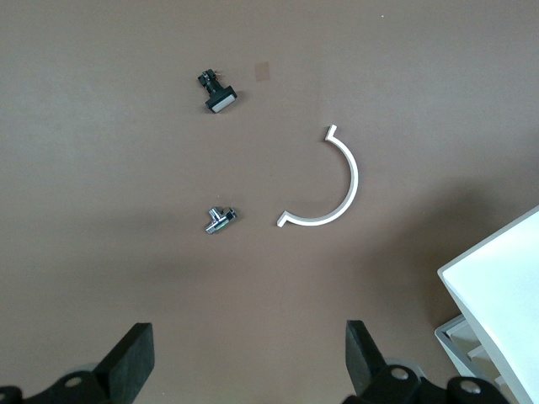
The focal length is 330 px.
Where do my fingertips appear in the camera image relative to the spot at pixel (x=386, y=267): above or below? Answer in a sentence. The fingertips appear below the spot at pixel (x=386, y=267) in the camera image.
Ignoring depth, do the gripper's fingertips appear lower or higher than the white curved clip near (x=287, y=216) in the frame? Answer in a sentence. The gripper's fingertips are lower in the frame.
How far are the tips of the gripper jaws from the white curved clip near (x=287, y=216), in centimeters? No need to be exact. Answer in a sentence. Right now, the white curved clip near (x=287, y=216) is 41 centimeters from the gripper tips.
